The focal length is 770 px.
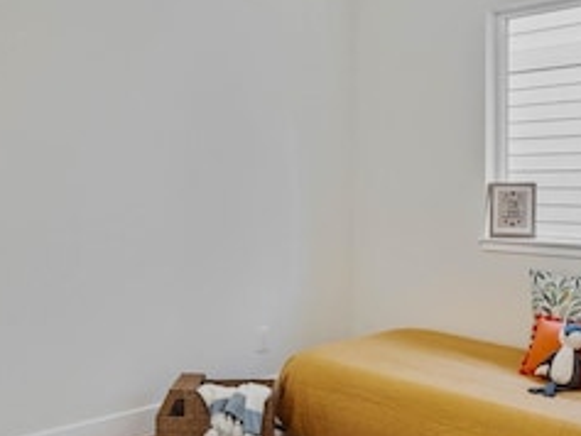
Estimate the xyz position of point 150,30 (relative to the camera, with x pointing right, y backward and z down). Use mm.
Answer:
(-635, -3551, -868)

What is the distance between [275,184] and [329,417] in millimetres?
1310

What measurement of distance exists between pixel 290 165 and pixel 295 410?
1333 millimetres

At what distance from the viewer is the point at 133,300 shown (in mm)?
3555

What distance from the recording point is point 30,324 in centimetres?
325

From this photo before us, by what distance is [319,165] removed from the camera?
432cm

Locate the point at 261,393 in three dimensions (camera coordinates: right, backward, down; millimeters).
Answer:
(-119, -3407, 759)

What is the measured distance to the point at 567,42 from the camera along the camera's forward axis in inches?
140

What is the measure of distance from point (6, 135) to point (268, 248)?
1.47 m

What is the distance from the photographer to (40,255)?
3259 mm

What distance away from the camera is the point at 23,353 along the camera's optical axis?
127 inches

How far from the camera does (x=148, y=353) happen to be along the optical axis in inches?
143

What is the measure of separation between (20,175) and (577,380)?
235 centimetres

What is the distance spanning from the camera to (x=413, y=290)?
165 inches

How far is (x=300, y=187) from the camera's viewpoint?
166 inches

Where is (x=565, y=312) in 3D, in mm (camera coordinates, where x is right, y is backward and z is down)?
(1215, -3334, 413)

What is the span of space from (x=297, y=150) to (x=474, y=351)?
1430 mm

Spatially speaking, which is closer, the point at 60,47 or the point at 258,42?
the point at 60,47

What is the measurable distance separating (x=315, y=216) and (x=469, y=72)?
1.16m
